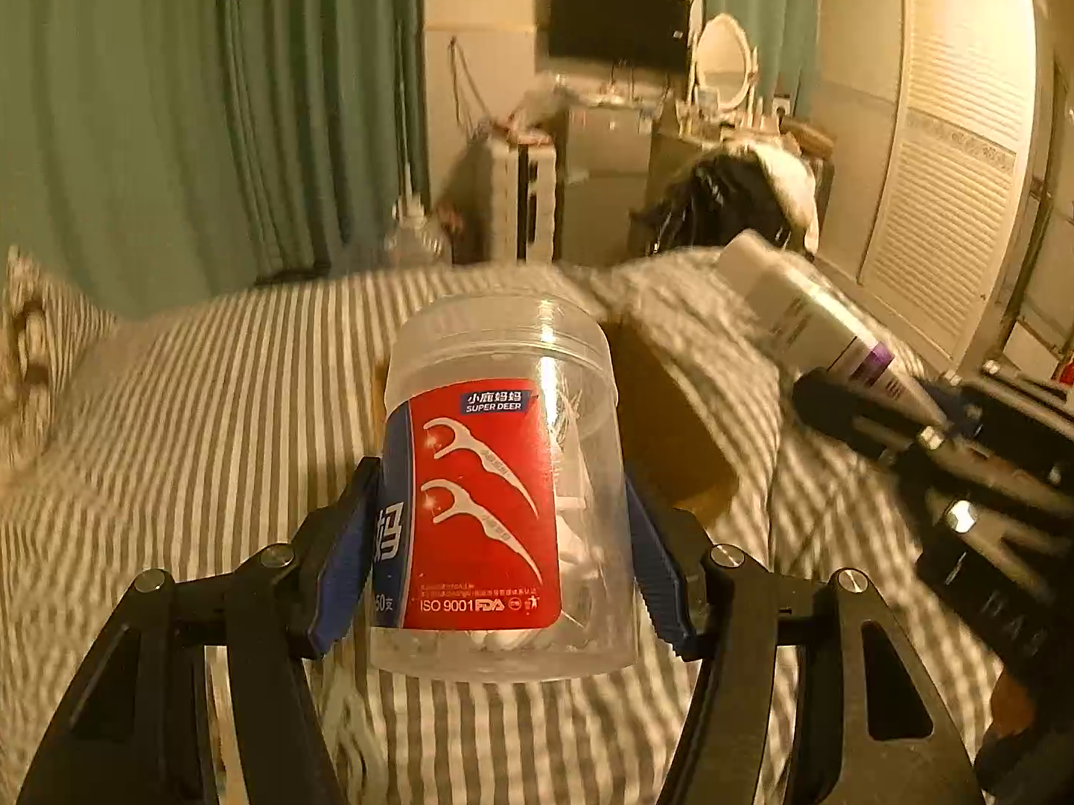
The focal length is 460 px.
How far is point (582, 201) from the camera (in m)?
1.798
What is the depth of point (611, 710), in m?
0.219
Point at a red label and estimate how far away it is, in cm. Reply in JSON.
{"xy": [482, 555], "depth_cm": 7.2}
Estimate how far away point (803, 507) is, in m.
0.325
